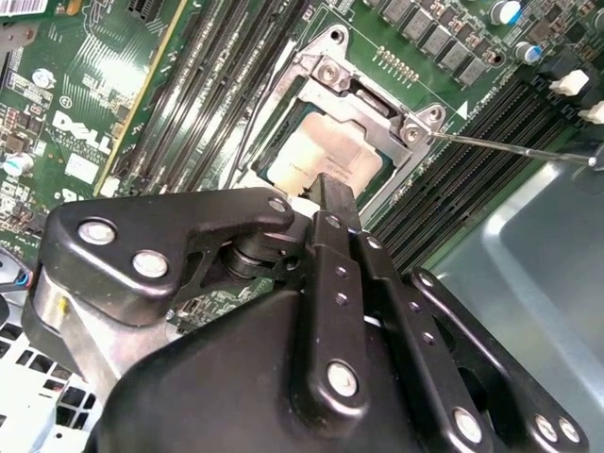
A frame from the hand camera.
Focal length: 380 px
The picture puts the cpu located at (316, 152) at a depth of 7 inches.
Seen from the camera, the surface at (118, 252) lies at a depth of 3 inches.
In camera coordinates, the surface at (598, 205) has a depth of 6 inches.
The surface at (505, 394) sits 4 inches from the camera.
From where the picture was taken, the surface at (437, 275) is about 8 inches away.
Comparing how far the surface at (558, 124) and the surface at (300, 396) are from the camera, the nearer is the surface at (300, 396).
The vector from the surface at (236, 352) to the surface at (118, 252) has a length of 1 inch.
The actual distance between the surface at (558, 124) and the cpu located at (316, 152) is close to 4 inches.
